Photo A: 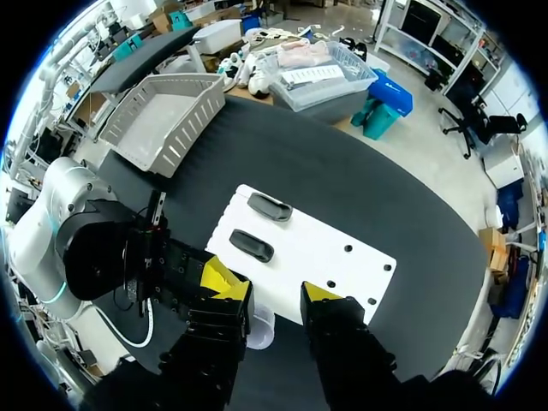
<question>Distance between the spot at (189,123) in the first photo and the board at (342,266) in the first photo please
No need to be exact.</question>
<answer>That's roughly 37 cm.</answer>
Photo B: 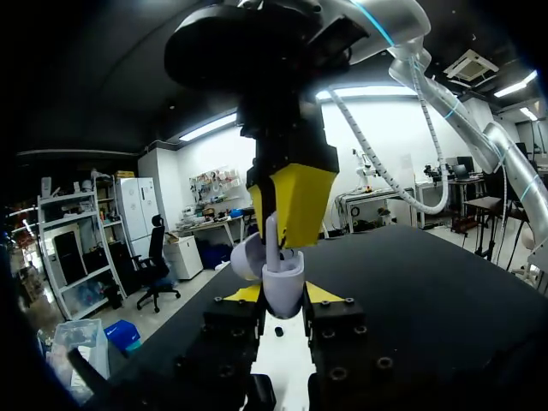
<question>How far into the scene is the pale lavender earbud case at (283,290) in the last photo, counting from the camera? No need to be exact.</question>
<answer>About 9 cm.</answer>
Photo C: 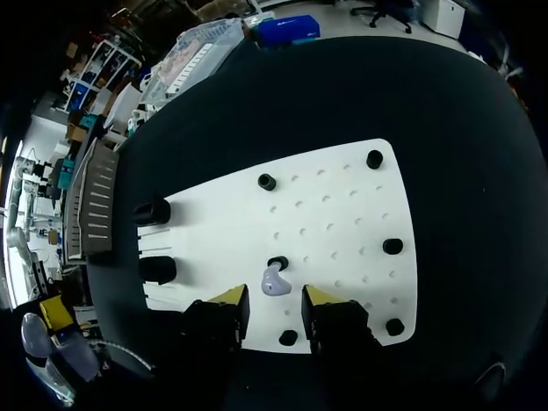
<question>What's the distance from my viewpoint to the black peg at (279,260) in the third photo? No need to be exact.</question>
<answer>Around 12 cm.</answer>
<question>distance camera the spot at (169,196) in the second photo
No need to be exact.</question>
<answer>That's 306 cm.</answer>
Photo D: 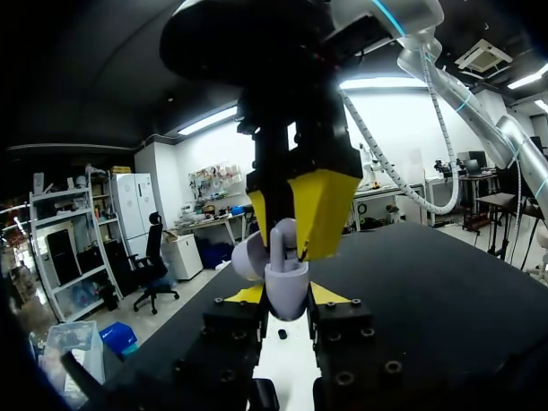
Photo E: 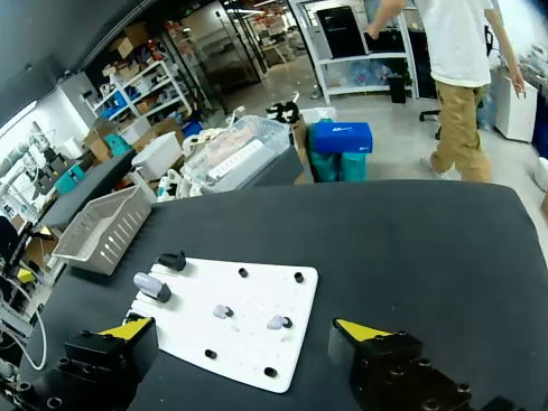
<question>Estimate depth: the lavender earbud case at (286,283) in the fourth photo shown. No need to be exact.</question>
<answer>That's 9 cm.</answer>
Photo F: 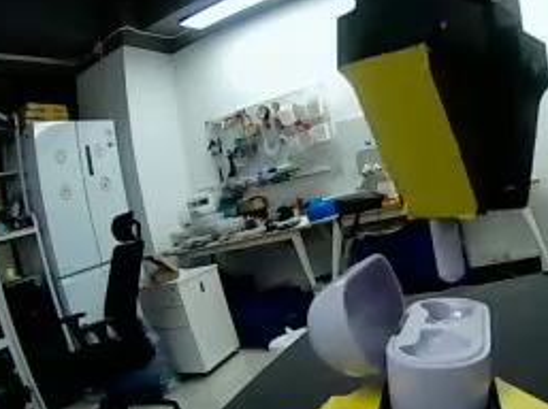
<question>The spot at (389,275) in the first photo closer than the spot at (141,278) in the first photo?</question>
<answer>No.</answer>
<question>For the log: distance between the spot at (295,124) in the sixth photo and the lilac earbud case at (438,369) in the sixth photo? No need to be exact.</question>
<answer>Looks like 340 cm.</answer>
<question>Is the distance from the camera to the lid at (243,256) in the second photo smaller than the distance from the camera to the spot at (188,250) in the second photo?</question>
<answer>Yes.</answer>
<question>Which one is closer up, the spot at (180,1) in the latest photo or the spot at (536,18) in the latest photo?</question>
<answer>The spot at (536,18) in the latest photo is nearer the lens.</answer>
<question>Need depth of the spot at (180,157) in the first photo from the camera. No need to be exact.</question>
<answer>It's roughly 32 cm from the lens.</answer>
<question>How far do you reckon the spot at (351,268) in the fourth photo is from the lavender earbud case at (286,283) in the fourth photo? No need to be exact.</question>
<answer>It comes to 36 cm.</answer>
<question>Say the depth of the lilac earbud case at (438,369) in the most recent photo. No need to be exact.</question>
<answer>Roughly 9 cm.</answer>
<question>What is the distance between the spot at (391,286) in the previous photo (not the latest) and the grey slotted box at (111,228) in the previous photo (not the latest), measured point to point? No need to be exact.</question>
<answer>Best guess: 55 cm.</answer>
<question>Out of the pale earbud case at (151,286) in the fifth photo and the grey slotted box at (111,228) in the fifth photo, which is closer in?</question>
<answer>The nearer one is the pale earbud case.</answer>
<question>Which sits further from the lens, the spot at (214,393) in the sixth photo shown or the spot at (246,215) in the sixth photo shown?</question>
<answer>It would be the spot at (246,215) in the sixth photo shown.</answer>
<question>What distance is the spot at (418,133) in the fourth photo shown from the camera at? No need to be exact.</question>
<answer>It's 239 cm away.</answer>
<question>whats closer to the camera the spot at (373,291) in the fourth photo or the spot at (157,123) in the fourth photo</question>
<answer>That's the spot at (373,291) in the fourth photo.</answer>
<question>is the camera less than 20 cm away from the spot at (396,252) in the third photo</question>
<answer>Yes.</answer>
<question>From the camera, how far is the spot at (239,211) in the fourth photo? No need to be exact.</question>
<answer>Roughly 282 cm from the viewpoint.</answer>
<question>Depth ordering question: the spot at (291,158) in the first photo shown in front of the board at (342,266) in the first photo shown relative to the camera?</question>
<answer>No.</answer>
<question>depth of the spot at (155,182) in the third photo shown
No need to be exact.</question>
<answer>Looks like 21 cm.</answer>
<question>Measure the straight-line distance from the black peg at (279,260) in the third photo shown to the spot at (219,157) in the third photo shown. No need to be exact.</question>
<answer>Looks like 12 cm.</answer>
